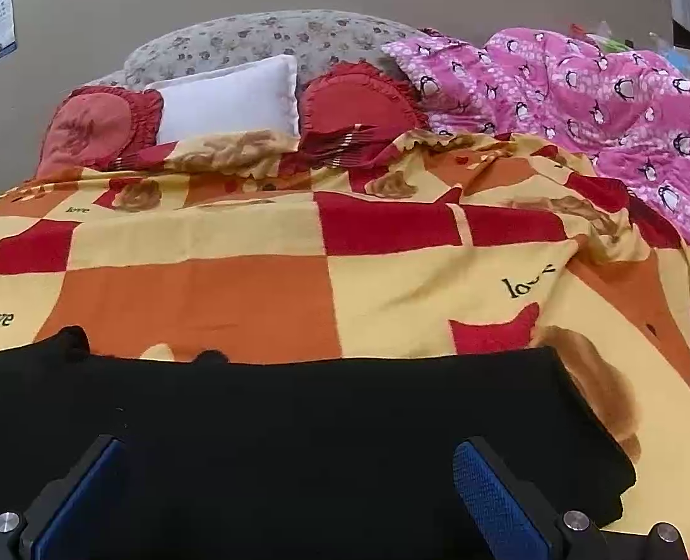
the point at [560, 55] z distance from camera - 84.7 cm
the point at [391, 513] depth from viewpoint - 13.9 cm
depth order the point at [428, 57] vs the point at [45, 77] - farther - the point at [45, 77]
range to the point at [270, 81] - 81.8 cm
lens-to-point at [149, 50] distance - 86.3 cm
